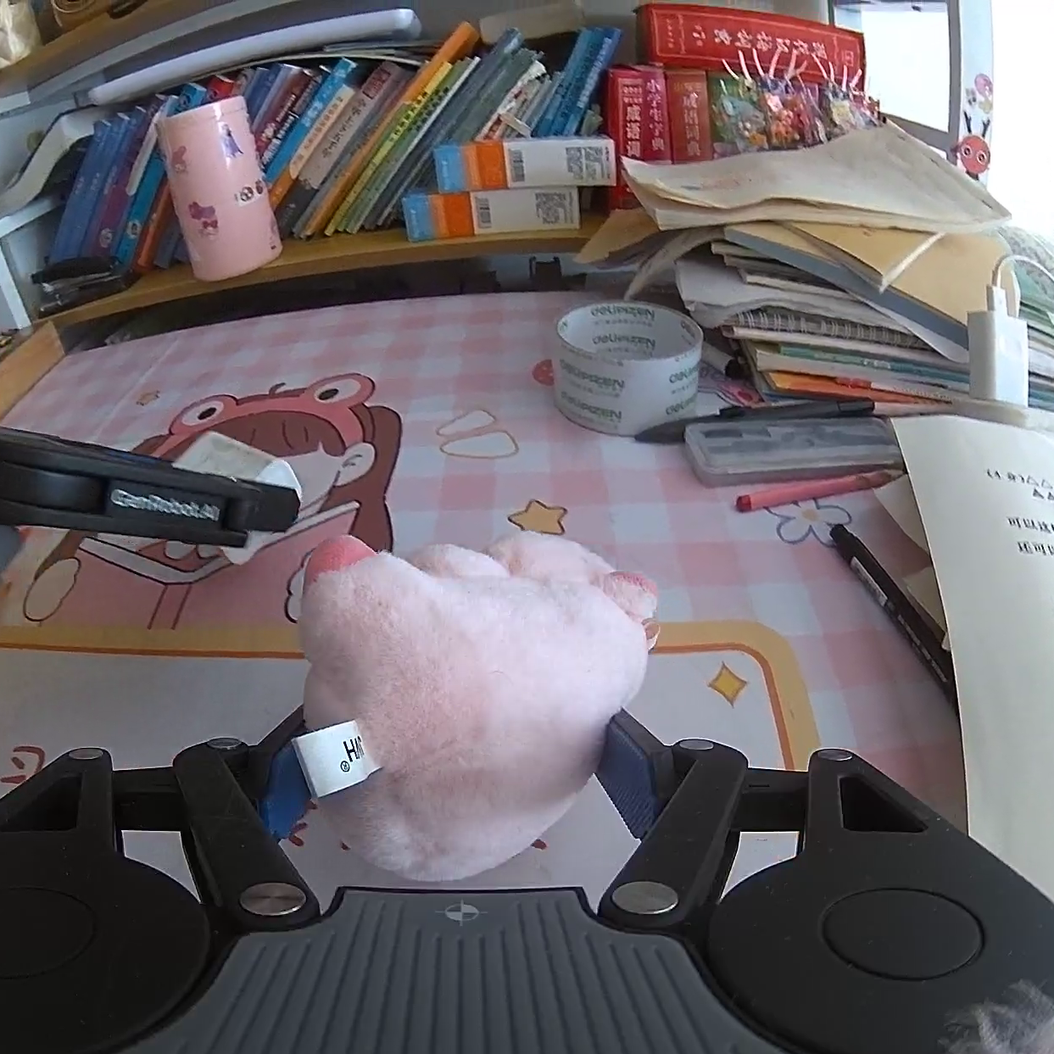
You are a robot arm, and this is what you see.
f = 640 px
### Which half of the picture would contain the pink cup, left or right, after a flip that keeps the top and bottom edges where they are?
Right

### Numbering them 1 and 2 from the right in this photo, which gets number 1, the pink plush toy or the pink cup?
The pink plush toy

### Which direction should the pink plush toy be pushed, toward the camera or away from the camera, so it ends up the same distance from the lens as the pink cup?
Away from the camera

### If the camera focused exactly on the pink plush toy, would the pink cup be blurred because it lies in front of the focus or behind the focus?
Behind the focus

